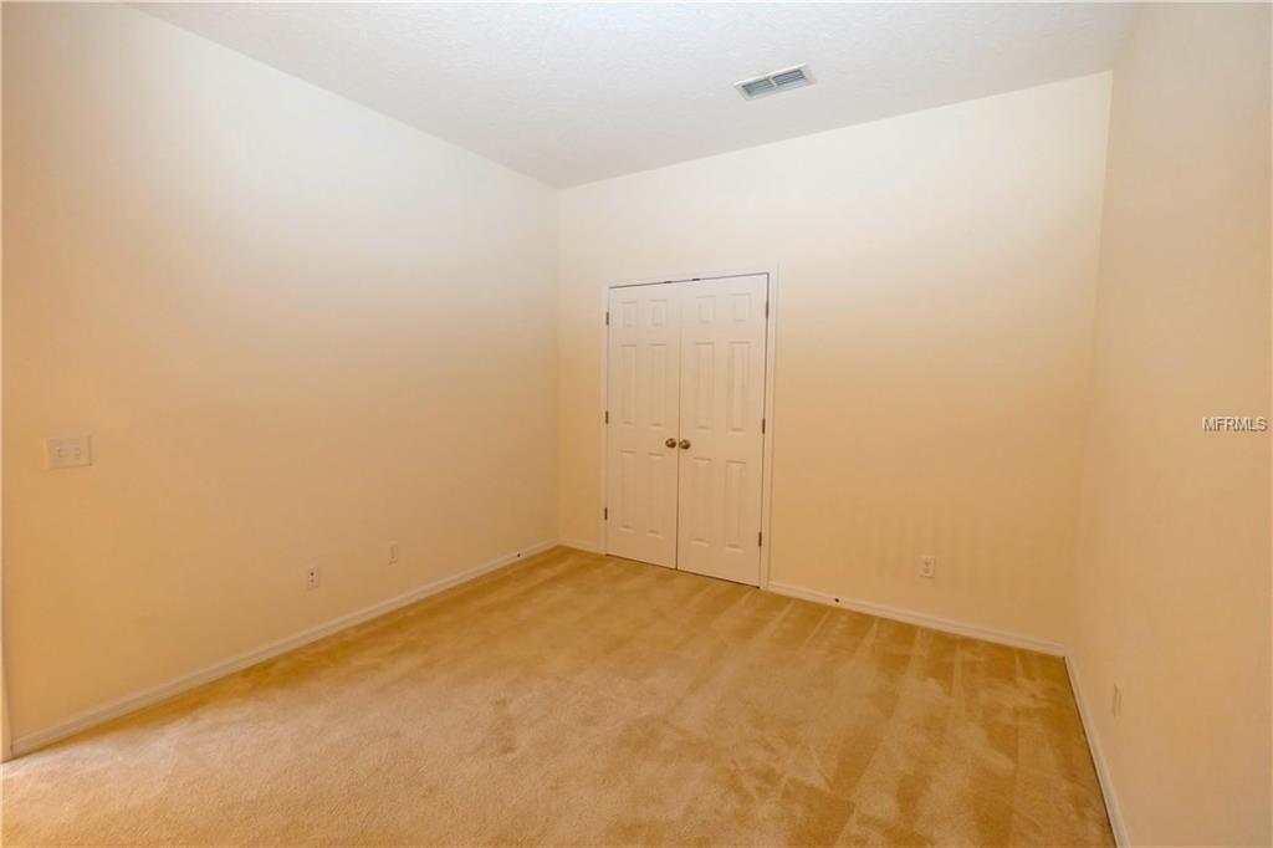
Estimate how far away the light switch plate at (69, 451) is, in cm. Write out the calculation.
Endpoints: (46, 452), (92, 452)
Actual size ≈ 17.0 cm
Apparent size = 92 - 46 = 46 px
Focal length ≈ 530 px
Depth = focal length · actual size / apparent size = 530 · 17.0 / 46 = 195.9 cm
